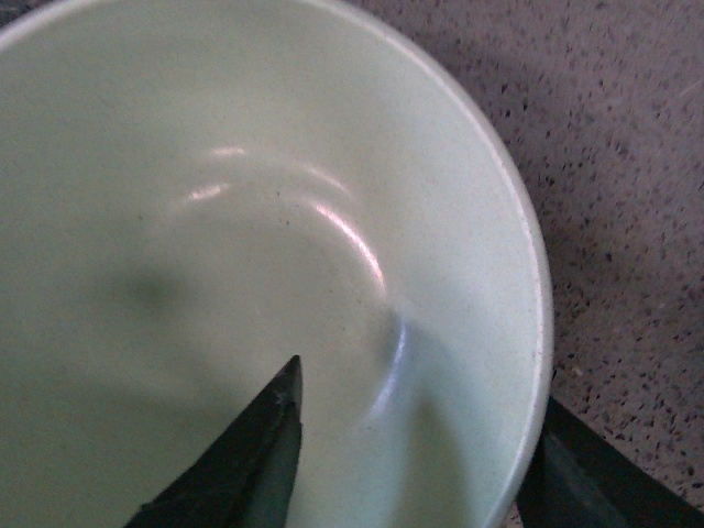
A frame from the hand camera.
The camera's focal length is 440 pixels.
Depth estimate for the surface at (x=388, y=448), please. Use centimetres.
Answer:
Approx. 11.6 cm
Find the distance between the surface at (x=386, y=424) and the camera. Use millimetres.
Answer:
Approx. 120 mm
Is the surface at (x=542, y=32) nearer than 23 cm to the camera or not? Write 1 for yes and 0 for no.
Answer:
1
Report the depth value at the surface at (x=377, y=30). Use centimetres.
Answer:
Approx. 7.6 cm
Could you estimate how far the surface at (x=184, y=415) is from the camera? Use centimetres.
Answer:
Approx. 12.3 cm
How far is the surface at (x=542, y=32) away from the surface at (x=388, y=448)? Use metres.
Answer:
Approx. 0.136 m
